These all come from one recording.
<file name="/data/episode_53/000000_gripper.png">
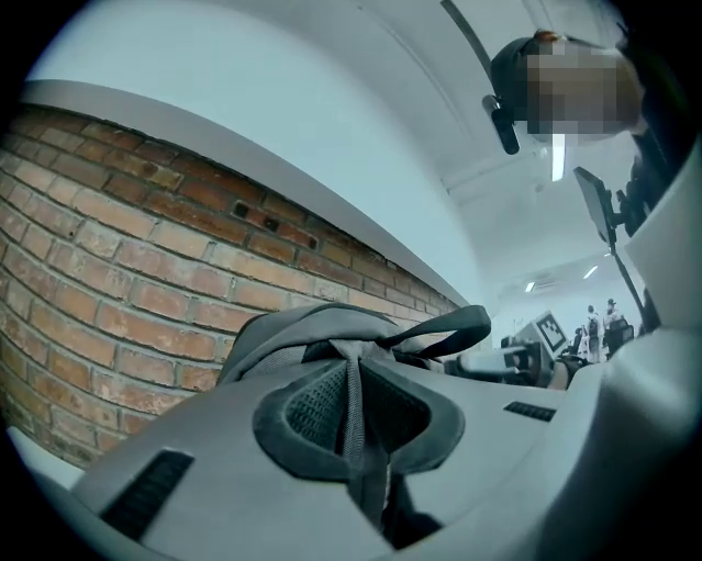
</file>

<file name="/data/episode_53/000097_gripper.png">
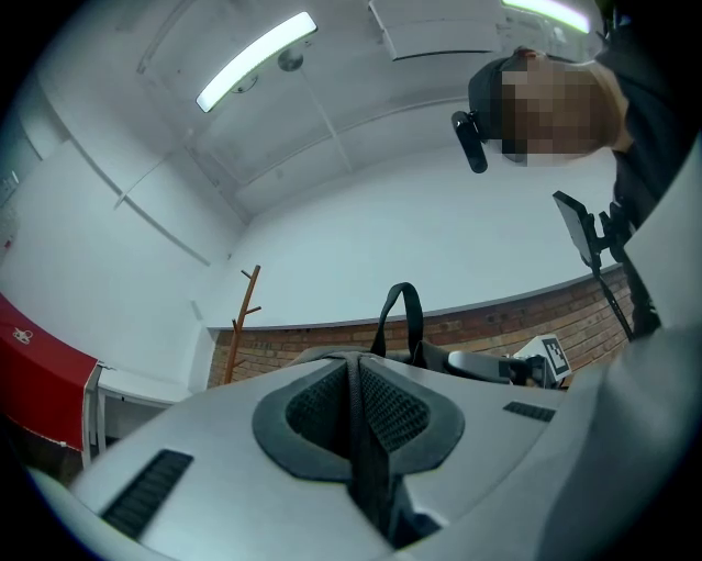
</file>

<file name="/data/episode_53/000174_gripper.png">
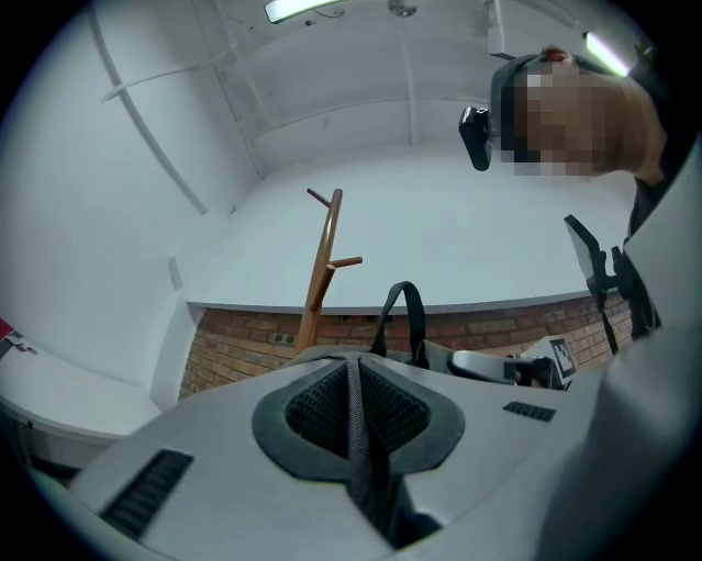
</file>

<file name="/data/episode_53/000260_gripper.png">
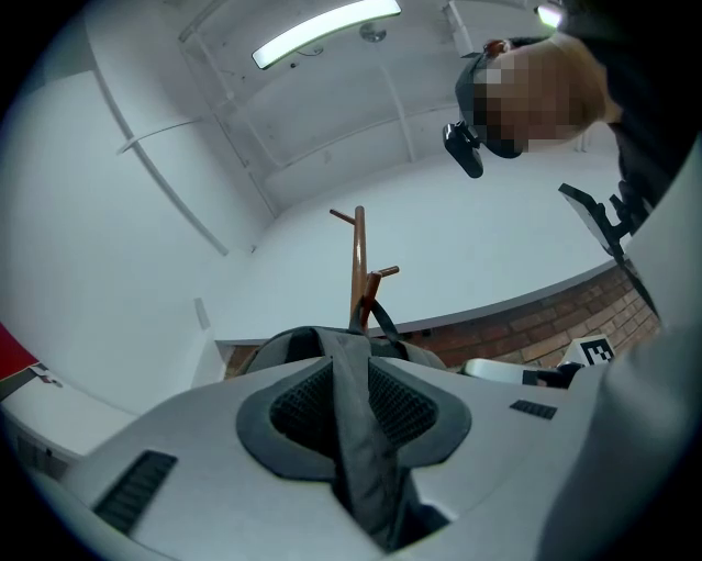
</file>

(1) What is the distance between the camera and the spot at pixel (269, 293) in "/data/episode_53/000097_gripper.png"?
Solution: I'd say 121 centimetres.
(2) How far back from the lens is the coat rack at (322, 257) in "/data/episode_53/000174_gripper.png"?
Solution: The depth is 35 centimetres.
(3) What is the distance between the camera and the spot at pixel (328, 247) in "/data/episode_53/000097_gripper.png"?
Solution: Looks like 118 centimetres.
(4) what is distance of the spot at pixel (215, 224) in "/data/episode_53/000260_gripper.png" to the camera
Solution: Around 117 centimetres.
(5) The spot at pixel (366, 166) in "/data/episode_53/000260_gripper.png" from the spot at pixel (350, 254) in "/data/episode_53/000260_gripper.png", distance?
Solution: roughly 126 centimetres
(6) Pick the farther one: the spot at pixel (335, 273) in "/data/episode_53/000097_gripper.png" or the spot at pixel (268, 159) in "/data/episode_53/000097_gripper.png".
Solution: The spot at pixel (268, 159) in "/data/episode_53/000097_gripper.png" lies farther out.
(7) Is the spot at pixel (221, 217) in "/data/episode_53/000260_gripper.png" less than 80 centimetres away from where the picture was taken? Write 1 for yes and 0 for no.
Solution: 0
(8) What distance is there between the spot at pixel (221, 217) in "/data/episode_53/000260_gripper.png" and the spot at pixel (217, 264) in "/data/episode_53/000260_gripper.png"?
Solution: Roughly 44 centimetres in a straight line.
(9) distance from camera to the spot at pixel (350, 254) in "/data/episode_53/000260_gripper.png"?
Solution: Its depth is about 87 centimetres.
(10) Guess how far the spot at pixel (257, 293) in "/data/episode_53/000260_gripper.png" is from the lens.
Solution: Around 101 centimetres.
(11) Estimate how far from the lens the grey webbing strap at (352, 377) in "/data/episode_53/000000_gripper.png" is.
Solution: The depth is 10 centimetres.
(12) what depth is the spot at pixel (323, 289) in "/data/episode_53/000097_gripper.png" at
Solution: About 101 centimetres.
